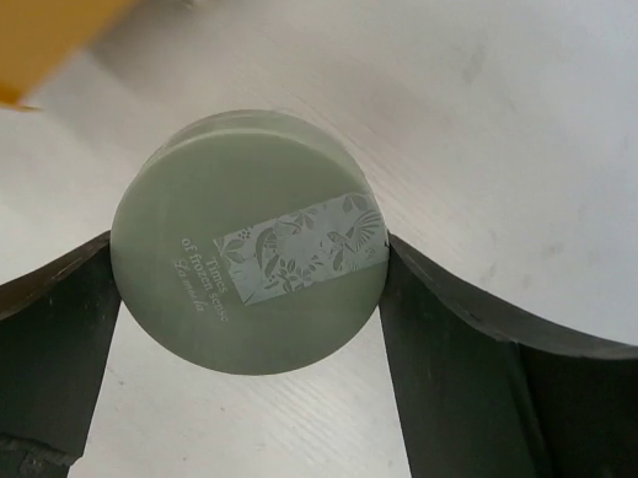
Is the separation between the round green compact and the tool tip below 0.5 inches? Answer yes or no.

No.

